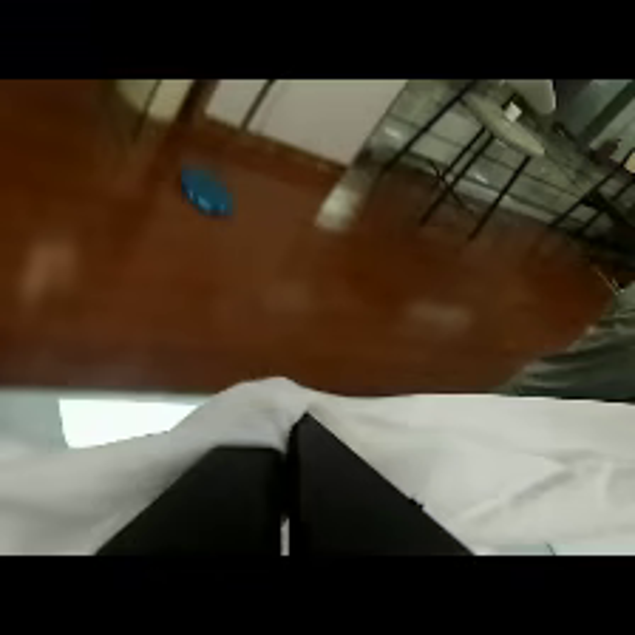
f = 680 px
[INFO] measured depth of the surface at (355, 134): 299 cm
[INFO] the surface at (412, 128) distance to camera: 331 cm
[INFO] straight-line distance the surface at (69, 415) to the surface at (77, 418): 1 cm
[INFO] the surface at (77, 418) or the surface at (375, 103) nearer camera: the surface at (77, 418)
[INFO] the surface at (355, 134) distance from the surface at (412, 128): 45 cm
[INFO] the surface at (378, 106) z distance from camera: 292 cm
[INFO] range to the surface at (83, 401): 77 cm
